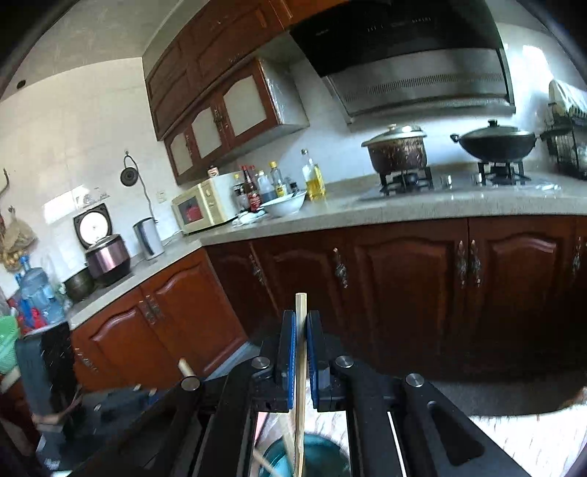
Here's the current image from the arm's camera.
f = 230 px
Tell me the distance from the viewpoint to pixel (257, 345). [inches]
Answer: About 54.8 in.
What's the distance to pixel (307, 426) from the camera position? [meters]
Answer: About 0.328 m.
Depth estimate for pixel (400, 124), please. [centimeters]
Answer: About 85.2 cm.
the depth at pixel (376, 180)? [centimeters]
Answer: About 103.2 cm.
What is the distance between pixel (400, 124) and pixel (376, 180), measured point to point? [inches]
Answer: About 12.5 in.
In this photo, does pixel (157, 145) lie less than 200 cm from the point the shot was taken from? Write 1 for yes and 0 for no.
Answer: 1
